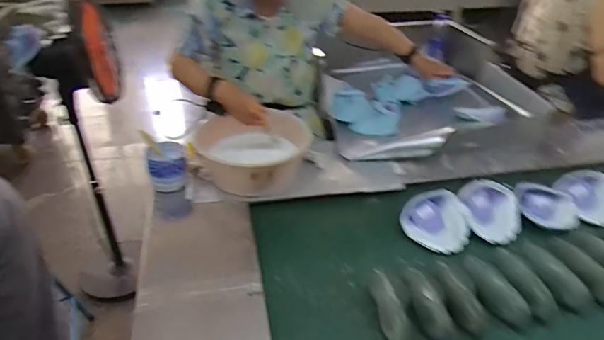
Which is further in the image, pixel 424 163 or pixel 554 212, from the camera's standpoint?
pixel 424 163

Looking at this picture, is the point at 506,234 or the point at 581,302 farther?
the point at 506,234

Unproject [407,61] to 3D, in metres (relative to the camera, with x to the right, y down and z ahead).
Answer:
(0.396, -0.404, 1.586)

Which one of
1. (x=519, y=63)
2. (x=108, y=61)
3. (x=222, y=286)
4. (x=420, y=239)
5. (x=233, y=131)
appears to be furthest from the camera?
(x=519, y=63)

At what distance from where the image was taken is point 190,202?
44.24 inches

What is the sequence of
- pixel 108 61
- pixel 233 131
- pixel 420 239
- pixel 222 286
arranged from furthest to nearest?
pixel 108 61 → pixel 233 131 → pixel 420 239 → pixel 222 286

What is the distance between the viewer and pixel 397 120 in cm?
145.9

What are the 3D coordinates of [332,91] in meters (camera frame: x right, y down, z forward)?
(0.106, -0.271, 1.455)

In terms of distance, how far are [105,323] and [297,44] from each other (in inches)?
50.44

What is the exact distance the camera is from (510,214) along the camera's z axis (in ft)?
3.463

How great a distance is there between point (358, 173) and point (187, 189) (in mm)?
483

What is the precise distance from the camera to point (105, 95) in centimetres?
136.7

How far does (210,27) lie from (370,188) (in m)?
0.643

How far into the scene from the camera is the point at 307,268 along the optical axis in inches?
37.46

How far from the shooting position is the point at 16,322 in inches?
32.57

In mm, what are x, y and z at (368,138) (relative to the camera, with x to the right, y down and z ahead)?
(212, -101, 1355)

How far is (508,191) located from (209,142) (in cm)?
80.1

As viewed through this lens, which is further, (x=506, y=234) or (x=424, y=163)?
(x=424, y=163)

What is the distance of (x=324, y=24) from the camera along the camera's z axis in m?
1.378

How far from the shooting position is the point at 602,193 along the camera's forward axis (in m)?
1.118

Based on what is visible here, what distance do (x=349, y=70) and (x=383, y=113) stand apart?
11.30 inches

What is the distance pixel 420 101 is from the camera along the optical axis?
1.609 m

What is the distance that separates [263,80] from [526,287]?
88.6cm
